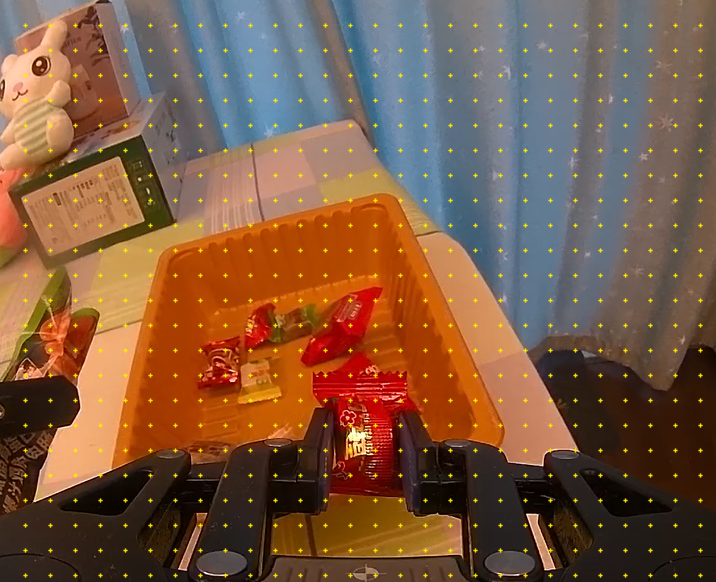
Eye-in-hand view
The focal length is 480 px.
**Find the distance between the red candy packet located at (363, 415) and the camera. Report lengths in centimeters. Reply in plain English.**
It's 14 centimeters away.

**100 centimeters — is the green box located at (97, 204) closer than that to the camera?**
Yep.

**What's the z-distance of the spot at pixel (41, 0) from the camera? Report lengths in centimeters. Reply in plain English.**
Looks like 67 centimeters.

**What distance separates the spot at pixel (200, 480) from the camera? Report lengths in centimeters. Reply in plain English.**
Maybe 8 centimeters.

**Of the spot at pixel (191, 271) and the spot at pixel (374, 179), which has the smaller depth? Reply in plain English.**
Closer: the spot at pixel (191, 271)

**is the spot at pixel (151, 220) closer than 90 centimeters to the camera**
Yep.

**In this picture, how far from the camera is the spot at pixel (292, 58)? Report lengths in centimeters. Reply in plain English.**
The spot at pixel (292, 58) sits about 81 centimeters away.

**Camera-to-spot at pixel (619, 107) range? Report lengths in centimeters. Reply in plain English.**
79 centimeters.

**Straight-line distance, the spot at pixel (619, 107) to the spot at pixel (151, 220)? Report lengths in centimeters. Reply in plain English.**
Just about 82 centimeters.

